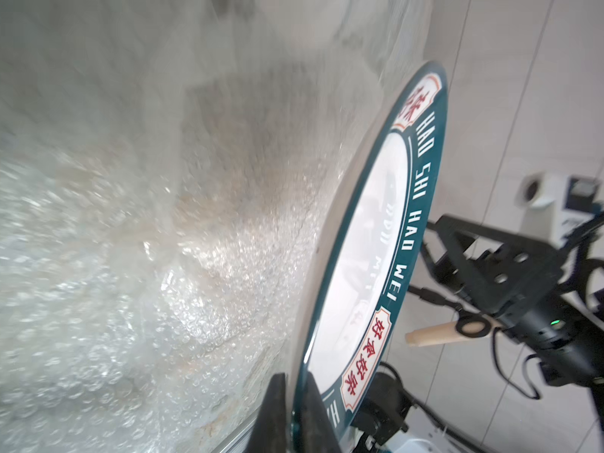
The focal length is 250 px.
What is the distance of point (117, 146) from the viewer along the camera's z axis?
148 mm

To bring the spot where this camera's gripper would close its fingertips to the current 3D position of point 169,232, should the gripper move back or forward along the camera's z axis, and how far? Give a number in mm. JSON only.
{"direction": "forward", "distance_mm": 90}

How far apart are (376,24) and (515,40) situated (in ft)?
1.00

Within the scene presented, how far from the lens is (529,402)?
0.54 m

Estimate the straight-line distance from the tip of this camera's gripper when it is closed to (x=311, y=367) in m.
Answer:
0.04

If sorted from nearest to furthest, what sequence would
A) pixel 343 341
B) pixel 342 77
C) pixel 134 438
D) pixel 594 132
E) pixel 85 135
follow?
pixel 85 135 → pixel 343 341 → pixel 134 438 → pixel 342 77 → pixel 594 132

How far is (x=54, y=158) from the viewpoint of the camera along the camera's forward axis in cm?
12.9

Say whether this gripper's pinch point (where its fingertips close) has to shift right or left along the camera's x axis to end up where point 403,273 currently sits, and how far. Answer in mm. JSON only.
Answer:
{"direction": "right", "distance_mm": 84}

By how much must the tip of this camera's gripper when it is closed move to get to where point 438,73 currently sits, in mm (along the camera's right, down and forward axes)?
(66, -119, 26)

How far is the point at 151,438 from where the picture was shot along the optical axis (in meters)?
0.22

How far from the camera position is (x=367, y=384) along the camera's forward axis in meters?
0.20

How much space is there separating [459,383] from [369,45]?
71.1 centimetres

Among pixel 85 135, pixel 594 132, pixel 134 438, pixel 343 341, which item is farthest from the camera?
pixel 594 132

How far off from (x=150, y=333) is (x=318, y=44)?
0.941 ft

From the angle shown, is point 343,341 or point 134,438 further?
point 134,438

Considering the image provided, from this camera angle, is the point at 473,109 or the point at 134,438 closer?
the point at 134,438

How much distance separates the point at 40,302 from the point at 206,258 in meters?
0.10

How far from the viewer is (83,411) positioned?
0.17 metres

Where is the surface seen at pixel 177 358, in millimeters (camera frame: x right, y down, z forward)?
(-108, 107, 217)

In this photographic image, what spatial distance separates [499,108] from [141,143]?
0.59m

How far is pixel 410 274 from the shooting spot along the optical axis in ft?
0.69

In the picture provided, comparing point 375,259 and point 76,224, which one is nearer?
point 76,224

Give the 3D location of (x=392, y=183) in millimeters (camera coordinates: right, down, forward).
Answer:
(57, -25, 161)

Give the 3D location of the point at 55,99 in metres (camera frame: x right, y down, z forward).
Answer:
(-0.123, -0.059, 0.124)

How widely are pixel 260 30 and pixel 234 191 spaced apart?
4.78 inches

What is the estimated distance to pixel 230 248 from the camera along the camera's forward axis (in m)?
0.23

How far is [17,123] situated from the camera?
0.12 meters
